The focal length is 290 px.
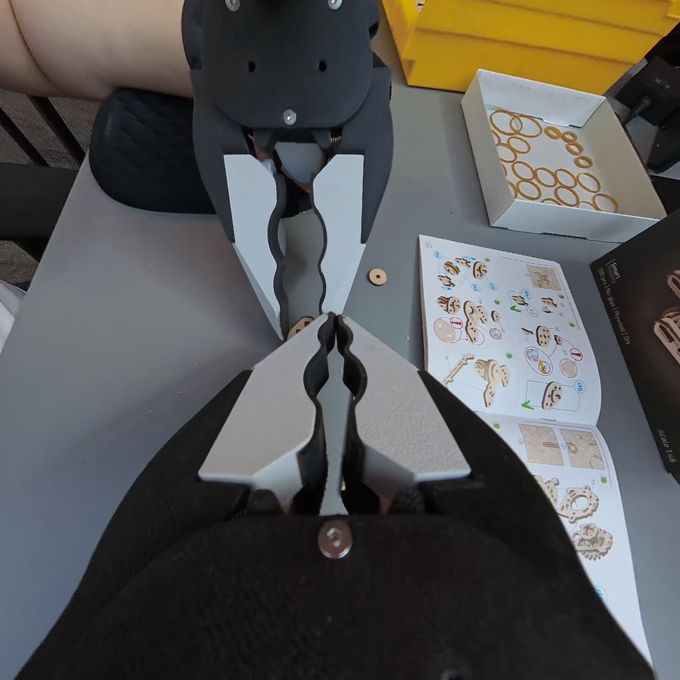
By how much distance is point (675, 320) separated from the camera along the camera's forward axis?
21.5 cm

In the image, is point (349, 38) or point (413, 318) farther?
point (413, 318)

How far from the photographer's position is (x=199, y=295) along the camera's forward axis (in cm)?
20.5

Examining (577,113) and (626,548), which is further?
(577,113)

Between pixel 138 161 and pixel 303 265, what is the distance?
14.1 centimetres

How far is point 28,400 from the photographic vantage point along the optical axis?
165 mm

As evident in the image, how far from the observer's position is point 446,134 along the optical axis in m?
0.316

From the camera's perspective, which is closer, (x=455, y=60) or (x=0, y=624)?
(x=0, y=624)

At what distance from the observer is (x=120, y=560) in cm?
5.1

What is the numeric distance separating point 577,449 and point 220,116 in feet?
0.979

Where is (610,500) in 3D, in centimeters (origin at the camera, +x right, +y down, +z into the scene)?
(18.6, 11.1, 19.6)

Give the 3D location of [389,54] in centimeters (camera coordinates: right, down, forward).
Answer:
(6.1, -35.1, 35.1)

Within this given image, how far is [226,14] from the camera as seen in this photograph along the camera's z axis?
0.115 meters

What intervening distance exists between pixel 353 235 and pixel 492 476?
0.407 feet

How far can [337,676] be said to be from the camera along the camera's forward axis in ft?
0.121

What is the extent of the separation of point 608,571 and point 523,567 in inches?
8.92

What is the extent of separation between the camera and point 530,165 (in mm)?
319
